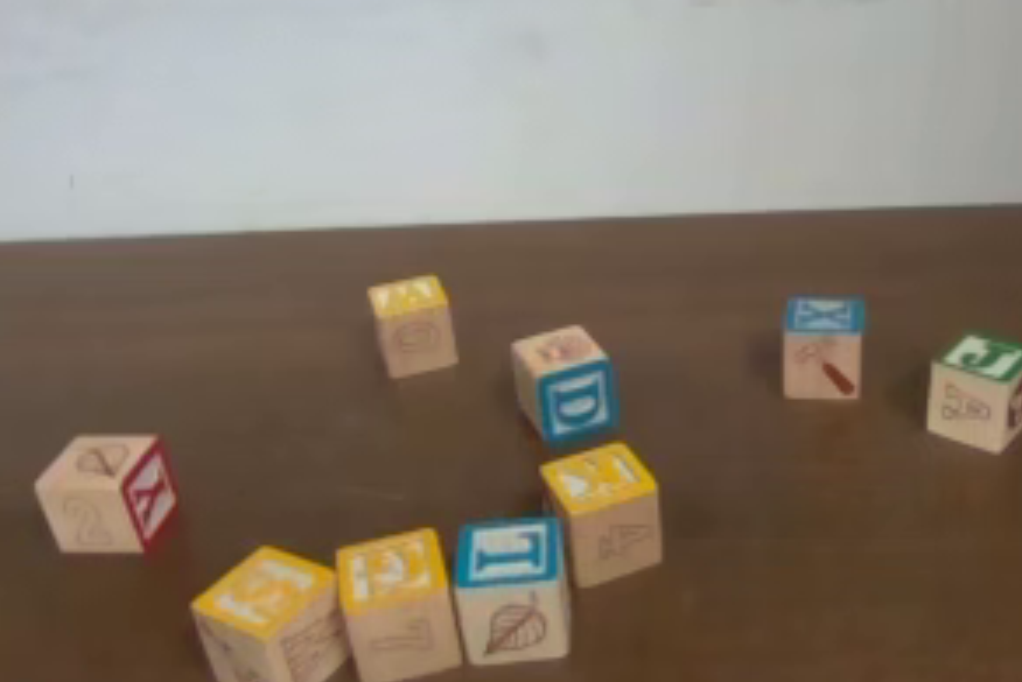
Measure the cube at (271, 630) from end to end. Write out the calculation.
Actual span ≈ 4.7 cm
Edges: (218, 679), (334, 573)
Span in pixels = √((334 − 218)² + (679 − 573)²) = 157 px
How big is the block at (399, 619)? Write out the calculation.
Actual span ≈ 4.1 cm
Edges: (381, 538), (412, 675)
Span in pixels = √((412 − 381)² + (675 − 538)²) = 140 px
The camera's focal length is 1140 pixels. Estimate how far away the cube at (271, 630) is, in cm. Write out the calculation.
Distance from the camera = focal length × actual span / span in pixels = 1140 × 4.7 / 157 = 34.1 cm
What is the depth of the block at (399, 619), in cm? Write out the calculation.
Distance from the camera = focal length × actual span / span in pixels = 1140 × 4.1 / 140 = 33.4 cm
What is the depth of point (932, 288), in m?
0.535
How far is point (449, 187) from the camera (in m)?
0.625
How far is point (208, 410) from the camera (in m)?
0.473
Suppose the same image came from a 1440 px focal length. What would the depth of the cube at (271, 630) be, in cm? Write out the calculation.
Distance from the camera = focal length × actual span / span in pixels = 1440 × 4.7 / 157 = 43.1 cm
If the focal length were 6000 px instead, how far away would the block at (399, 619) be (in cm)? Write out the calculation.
Distance from the camera = focal length × actual span / span in pixels = 6000 × 4.1 / 140 = 175.7 cm
